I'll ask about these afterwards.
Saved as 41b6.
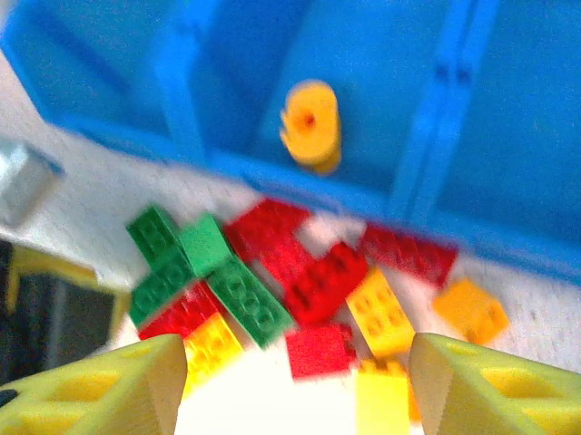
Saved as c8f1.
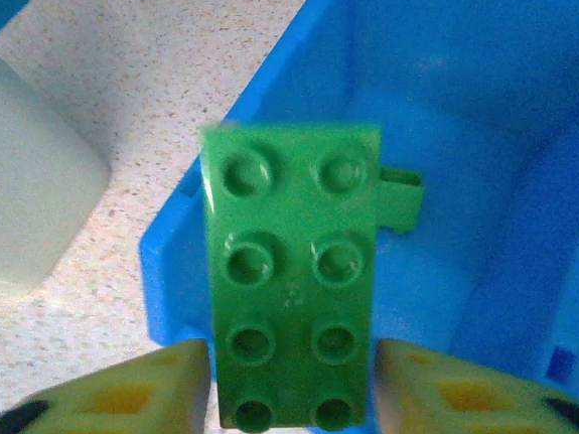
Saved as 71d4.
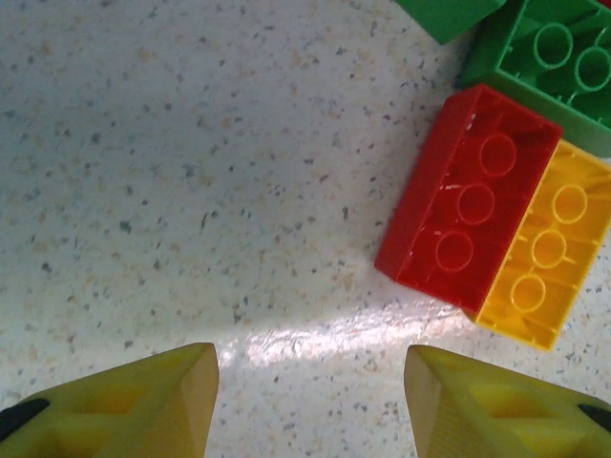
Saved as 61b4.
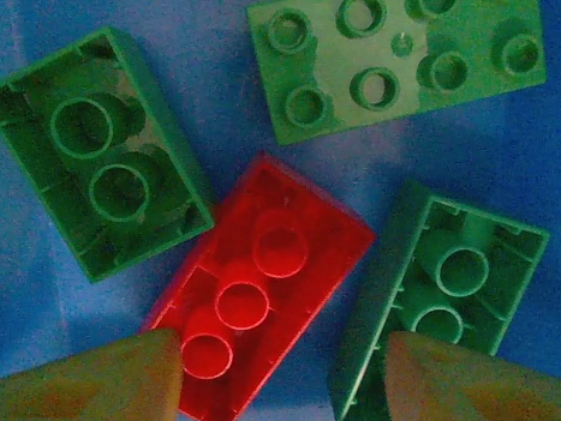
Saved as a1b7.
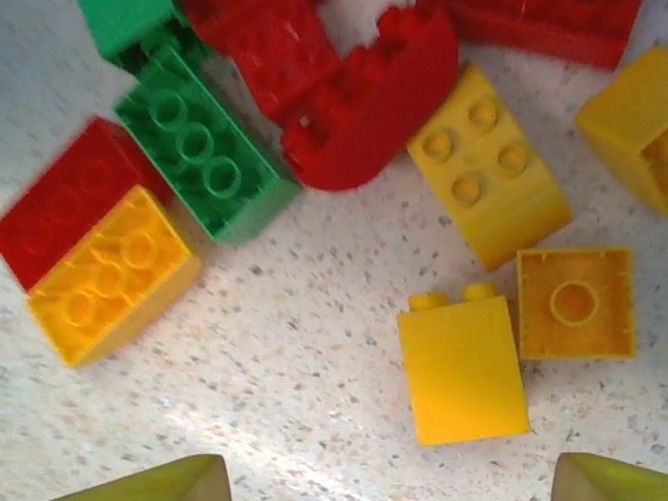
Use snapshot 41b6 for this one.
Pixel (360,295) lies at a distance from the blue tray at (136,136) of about 20.5 centimetres.
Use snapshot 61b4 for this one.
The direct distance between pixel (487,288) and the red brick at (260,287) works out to 6.1 centimetres.
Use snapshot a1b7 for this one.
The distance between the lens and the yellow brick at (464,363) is 15.1 centimetres.
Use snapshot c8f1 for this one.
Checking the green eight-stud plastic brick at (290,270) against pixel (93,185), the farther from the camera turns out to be pixel (93,185).
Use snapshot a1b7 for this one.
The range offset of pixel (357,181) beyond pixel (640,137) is 2.8 centimetres.
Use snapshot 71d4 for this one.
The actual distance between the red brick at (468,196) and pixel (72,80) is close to 12.6 centimetres.
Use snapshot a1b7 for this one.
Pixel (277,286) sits 20.5 centimetres from the camera.
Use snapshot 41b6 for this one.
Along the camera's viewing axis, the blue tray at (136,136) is 27.2 centimetres out.
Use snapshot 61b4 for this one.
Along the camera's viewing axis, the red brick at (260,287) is 10.5 centimetres out.
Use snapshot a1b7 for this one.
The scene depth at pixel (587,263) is 15.5 centimetres.
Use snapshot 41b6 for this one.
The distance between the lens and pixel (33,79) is 26.1 centimetres.
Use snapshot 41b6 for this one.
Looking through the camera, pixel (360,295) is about 24.5 centimetres away.
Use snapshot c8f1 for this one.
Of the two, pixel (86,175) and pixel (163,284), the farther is pixel (86,175).
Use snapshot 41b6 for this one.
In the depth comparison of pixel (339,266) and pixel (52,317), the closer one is pixel (52,317).
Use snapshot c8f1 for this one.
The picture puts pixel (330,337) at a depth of 8.6 centimetres.
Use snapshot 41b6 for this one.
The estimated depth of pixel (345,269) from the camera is 24.0 centimetres.
